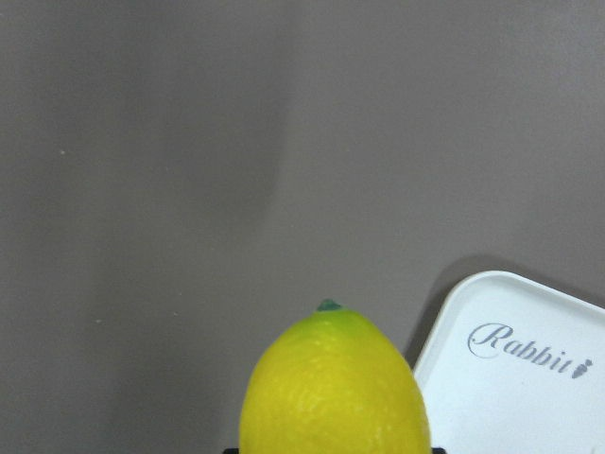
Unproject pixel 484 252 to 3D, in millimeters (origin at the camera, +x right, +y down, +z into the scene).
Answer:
(123, 16, 297)

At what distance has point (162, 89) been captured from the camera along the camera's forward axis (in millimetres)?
287

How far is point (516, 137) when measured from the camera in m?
0.29

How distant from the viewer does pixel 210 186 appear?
29.5cm

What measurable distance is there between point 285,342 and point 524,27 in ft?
0.86

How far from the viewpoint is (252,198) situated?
295 millimetres

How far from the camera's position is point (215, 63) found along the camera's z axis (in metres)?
0.28

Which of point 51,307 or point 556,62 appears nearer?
point 556,62

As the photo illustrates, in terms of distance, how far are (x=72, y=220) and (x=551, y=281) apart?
0.33m

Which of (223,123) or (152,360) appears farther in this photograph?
(152,360)

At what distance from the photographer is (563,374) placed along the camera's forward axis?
30.2 centimetres

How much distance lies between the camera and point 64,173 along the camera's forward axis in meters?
0.29

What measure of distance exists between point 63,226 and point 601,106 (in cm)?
36.6

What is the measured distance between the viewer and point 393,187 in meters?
0.29

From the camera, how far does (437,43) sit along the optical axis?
11.05 inches

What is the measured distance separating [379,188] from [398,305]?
81mm

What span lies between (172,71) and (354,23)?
0.12 m

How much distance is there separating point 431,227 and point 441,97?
85 millimetres

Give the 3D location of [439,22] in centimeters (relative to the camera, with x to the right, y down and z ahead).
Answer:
(8.7, -13.2, 27.9)

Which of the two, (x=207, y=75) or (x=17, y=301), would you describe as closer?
(x=207, y=75)

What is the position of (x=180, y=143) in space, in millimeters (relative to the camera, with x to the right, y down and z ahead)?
(-81, -57, 291)
